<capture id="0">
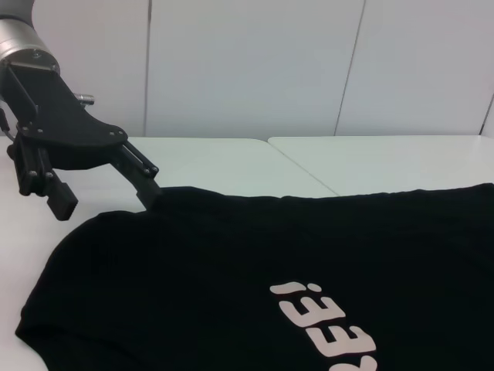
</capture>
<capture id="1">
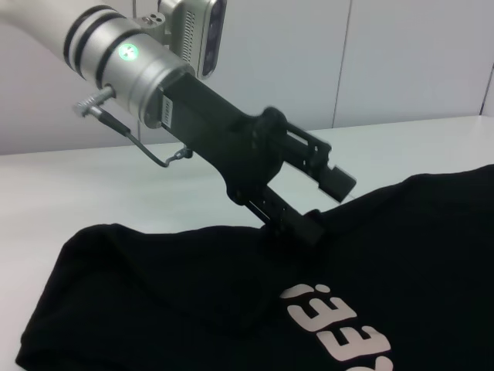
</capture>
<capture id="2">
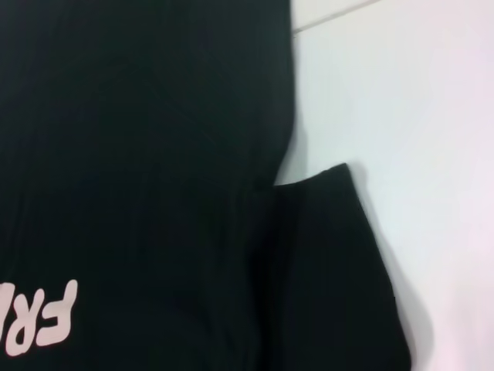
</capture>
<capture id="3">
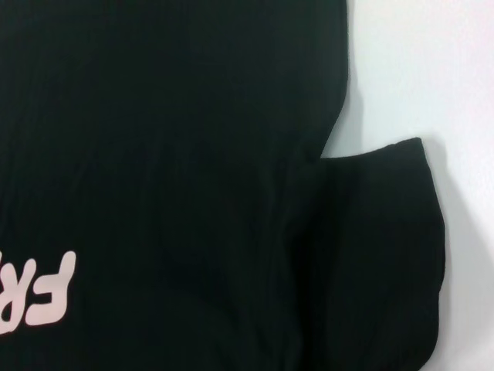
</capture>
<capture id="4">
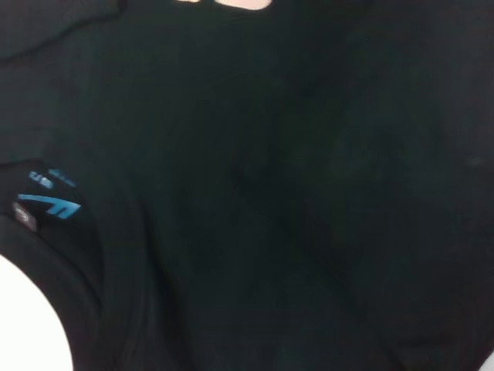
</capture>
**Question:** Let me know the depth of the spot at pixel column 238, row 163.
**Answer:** 24 centimeters

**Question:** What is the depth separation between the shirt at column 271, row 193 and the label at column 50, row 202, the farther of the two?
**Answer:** 5 centimeters

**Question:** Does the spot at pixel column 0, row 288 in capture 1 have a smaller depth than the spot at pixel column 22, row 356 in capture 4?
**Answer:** no

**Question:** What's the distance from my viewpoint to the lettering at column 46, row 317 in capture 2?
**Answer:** 36 centimeters

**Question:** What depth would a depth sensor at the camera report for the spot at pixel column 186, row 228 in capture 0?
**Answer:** 50 centimeters

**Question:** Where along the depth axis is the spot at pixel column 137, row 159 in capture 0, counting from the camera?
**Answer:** 43 centimeters

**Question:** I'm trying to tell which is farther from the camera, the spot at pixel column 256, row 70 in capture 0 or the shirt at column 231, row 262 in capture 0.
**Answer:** the spot at pixel column 256, row 70 in capture 0

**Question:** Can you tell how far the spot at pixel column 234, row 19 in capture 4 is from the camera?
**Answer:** 26 centimeters

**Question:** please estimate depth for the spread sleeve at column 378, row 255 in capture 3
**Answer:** 22 centimeters

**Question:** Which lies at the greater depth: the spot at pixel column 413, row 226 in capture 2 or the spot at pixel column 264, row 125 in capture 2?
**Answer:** the spot at pixel column 264, row 125 in capture 2

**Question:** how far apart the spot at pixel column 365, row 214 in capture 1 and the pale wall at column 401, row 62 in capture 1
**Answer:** 52 centimeters

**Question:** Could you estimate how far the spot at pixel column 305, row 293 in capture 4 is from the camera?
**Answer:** 22 centimeters

